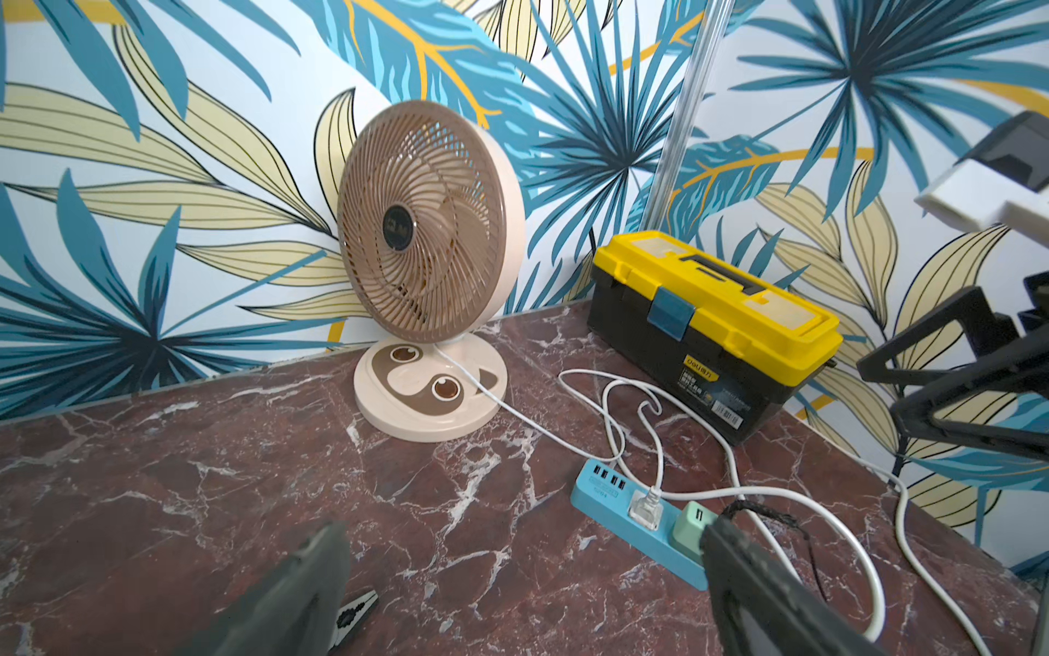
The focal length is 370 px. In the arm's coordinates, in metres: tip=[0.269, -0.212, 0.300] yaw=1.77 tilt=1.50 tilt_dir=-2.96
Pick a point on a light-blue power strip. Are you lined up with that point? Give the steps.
Light-blue power strip: at (602, 493)
Where the gripper would land if it went straight down: below the image
Offset right in the image: about 0.136 m
Offset up in the image: about 0.207 m
Image right, in the arm's axes = (cos(yaw), sin(yaw)) = (cos(1.77), sin(1.77)) = (-0.198, 0.980)
Image up, in the arm's axes = (-sin(yaw), cos(yaw)) = (-0.980, -0.198)
Move = offset right * image right + offset up * image up = 0.136 * (-0.198, 0.980) + 0.207 * (-0.980, -0.198) = (-0.230, 0.092) m
New position = tip + move = (0.269, -0.212) + (-0.230, 0.092) = (0.039, -0.120) m
Length of the move = sqrt((-0.230)^2 + 0.092^2) = 0.248 m
Lined up (within 0.02 m)? 0.248 >= 0.02, so no
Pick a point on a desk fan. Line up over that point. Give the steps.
Desk fan: at (431, 206)
Where the gripper would land if it went straight down: below the image
Offset right in the image: about -0.089 m
Offset up in the image: about 0.312 m
Image right, in the arm's axes = (cos(yaw), sin(yaw)) = (cos(1.77), sin(1.77)) = (-0.198, 0.980)
Image up, in the arm's axes = (-sin(yaw), cos(yaw)) = (-0.980, -0.198)
Move = offset right * image right + offset up * image up = -0.089 * (-0.198, 0.980) + 0.312 * (-0.980, -0.198) = (-0.288, -0.149) m
New position = tip + move = (0.269, -0.212) + (-0.288, -0.149) = (-0.019, -0.361) m
Length of the move = sqrt((-0.288)^2 + (-0.149)^2) = 0.324 m
Lined up before the move (within 0.02 m)? 0.324 >= 0.02, so no
